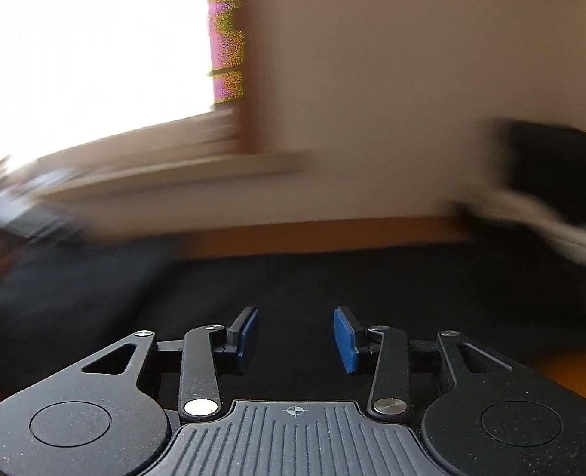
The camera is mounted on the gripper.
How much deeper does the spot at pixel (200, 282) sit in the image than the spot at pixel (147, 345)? Something like 27.8 centimetres.
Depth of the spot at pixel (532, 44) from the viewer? The spot at pixel (532, 44) sits about 35.6 centimetres away.
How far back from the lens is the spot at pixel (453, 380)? Its depth is about 6.3 centimetres.
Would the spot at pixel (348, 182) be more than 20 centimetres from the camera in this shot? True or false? True
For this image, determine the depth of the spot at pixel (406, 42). I'd say 44.2 centimetres.
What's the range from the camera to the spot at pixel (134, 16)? Approximately 48.9 centimetres.
